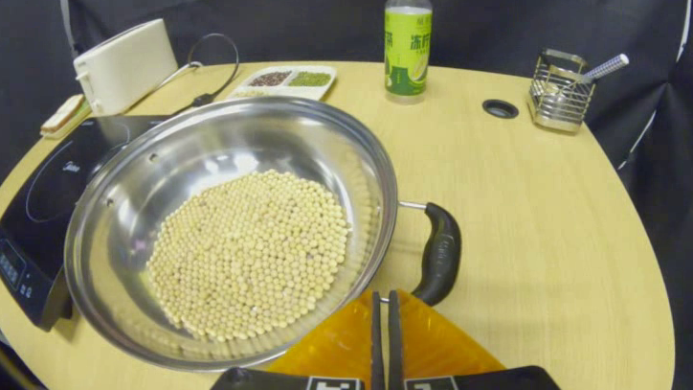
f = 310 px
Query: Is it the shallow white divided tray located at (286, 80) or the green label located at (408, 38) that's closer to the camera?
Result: The green label
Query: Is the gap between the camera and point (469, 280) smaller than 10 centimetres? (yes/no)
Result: No
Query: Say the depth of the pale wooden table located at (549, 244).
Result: 22.9 centimetres
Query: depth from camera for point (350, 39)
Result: 61.2 centimetres
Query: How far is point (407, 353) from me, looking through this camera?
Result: 9.3 centimetres
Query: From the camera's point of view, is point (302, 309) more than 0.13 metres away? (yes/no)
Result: Yes
